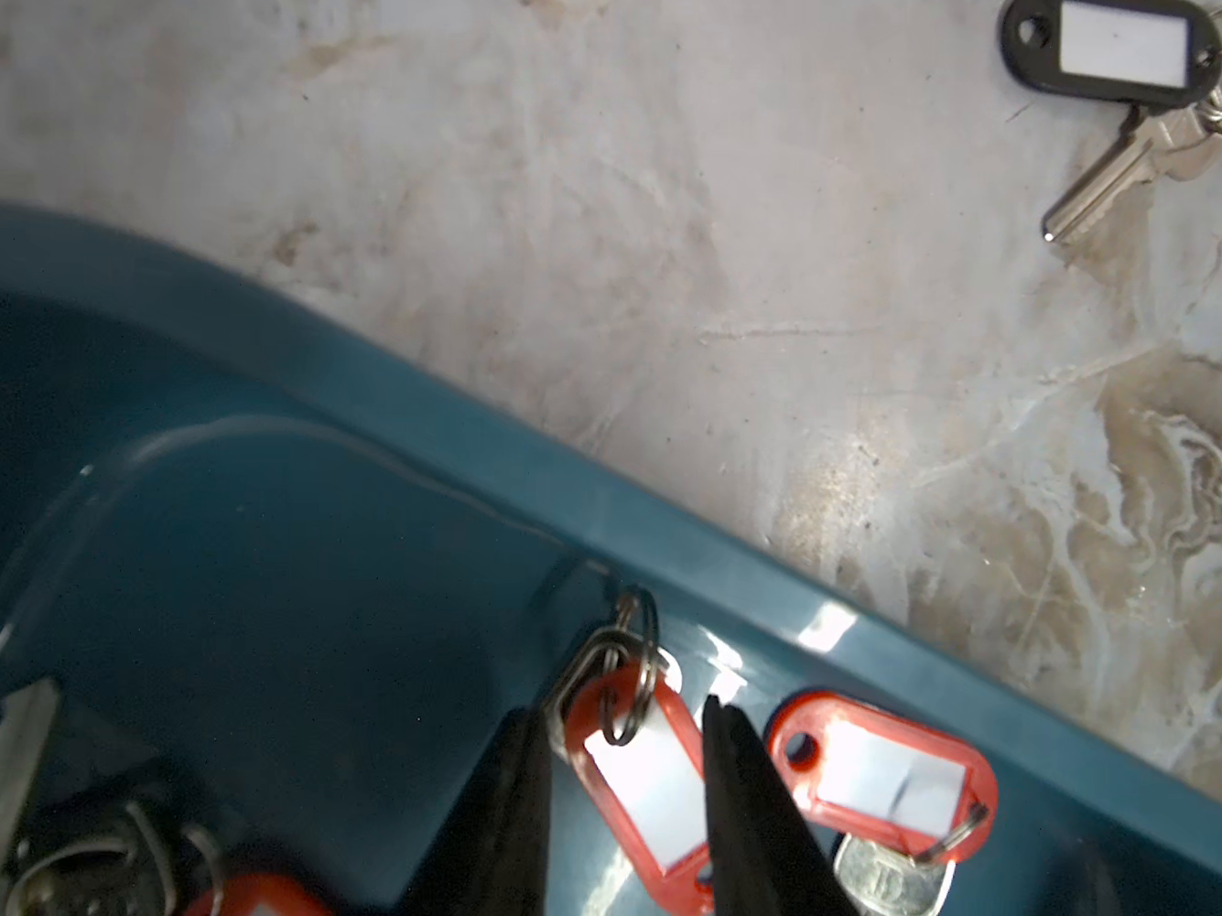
- Which way, leftward or rightward in the camera's view, must the red key tag at 888,781 be slid to knock into the white insert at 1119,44?
- rightward
- Turning the camera which way, right or left, would fail to move the white insert toward the centre of the frame?
- left
- To move the red key tag at 888,781 closer to the middle of the picture, which way would it have to go, left or right?
- left
